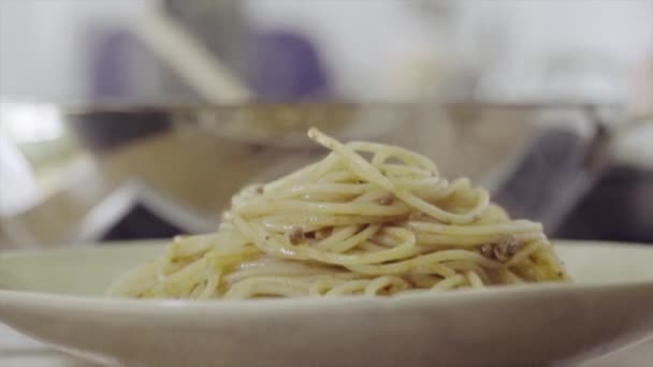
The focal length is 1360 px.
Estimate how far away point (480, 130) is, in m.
0.643
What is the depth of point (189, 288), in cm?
45.2
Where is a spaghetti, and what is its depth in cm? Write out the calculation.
Location: (352, 235)
Edge pixels: (107, 290), (539, 225)
Size in the image = √((539 − 107)² + (290 − 225)²) = 437 px
True size ≈ 14.0 cm
Depth = focal length × true size / size in the image = 1360 × 14.0 / 437 = 43.6 cm
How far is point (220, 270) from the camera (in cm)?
44.4
